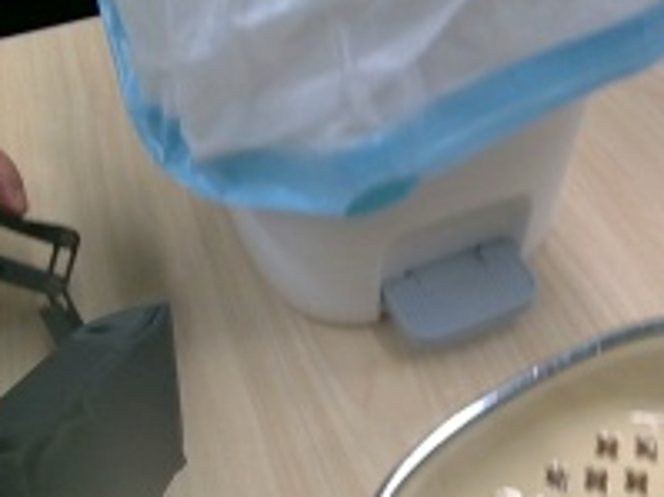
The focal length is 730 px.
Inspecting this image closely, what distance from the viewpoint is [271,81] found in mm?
203

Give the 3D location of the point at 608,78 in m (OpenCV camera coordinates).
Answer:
(0.085, -0.052, 0.220)

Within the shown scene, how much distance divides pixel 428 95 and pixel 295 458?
7.13 inches

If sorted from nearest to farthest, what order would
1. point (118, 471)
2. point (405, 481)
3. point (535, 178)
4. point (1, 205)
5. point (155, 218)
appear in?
point (118, 471) → point (405, 481) → point (535, 178) → point (1, 205) → point (155, 218)

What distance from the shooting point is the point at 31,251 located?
1.341ft

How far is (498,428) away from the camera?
0.629 ft

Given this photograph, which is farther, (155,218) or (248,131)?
(155,218)

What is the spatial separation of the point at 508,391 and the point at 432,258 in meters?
0.15

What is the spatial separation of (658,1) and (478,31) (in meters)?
0.06

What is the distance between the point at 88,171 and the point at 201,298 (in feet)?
0.41

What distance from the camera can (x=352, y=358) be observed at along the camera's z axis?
348 mm

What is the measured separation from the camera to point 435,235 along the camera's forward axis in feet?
1.06

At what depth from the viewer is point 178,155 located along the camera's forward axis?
0.866ft

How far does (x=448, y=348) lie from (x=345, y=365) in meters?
0.05

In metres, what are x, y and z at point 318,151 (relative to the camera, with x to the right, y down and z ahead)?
(-0.003, -0.027, 0.210)

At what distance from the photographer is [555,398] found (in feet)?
0.65

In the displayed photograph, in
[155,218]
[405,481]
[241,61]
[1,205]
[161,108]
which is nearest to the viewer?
[405,481]

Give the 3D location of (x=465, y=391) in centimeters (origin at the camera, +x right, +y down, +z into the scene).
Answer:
(6.2, 6.7, 33.1)

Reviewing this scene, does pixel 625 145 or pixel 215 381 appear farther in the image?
pixel 625 145

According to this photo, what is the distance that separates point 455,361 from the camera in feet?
1.12

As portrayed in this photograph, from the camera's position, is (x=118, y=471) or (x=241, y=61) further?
(x=241, y=61)

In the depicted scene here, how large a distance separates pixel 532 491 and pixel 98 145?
1.177 feet

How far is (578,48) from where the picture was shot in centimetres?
21.4
